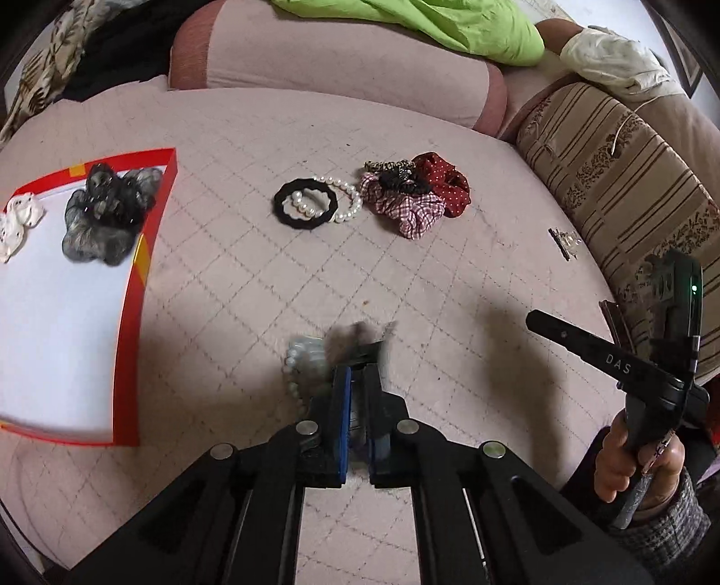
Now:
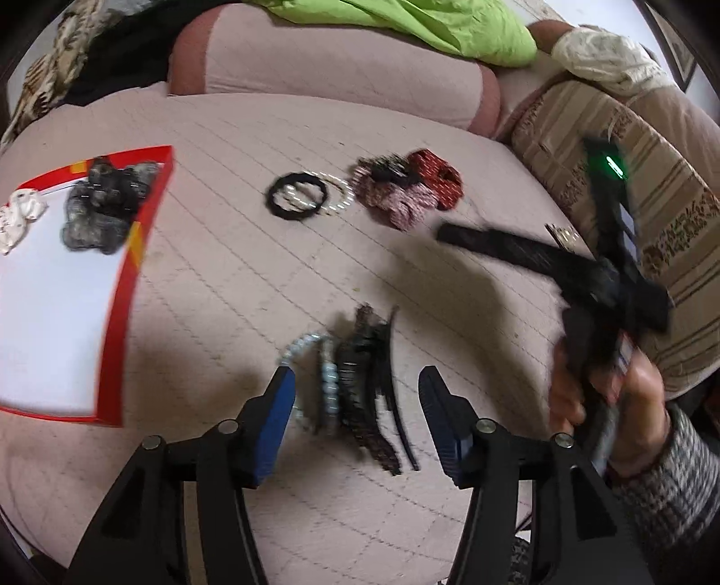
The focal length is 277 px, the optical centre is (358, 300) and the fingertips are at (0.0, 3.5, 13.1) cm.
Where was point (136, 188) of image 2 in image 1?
[139, 199]
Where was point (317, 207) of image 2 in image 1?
[325, 214]
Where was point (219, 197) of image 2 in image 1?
[225, 203]
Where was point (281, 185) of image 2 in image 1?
[289, 191]
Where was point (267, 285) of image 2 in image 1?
[276, 299]
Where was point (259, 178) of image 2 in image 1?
[265, 183]
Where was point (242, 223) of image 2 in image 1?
[249, 232]
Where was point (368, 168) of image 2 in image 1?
[376, 173]
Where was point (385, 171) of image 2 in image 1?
[394, 178]
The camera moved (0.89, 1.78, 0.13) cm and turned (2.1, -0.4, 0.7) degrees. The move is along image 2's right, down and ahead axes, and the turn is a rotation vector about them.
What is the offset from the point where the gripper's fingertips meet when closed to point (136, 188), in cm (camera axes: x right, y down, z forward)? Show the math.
In image 1: (139, 199)
Lens distortion: too large to triangulate
Depth ≈ 14.3 cm
Right of the camera ≈ -16.5 cm
Down from the camera ≈ -8.4 cm
From the fingertips = (right, down, depth) - fingertips = (-16.5, -8.4, 14.3) - (0.0, 3.5, 13.1) = (-16.5, -11.9, 1.2) cm
Is that point where the fingertips would close? no
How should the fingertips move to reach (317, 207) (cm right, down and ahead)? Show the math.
In image 1: (325, 214)
Lens distortion: too large to triangulate
Depth ≈ 23.7 cm
Right of the camera ≈ -3.7 cm
Down from the camera ≈ -8.4 cm
From the fingertips = (right, down, depth) - fingertips = (-3.7, -8.4, 23.7) - (0.0, 3.5, 13.1) = (-3.7, -11.9, 10.6) cm
Is that point where the fingertips would close? no
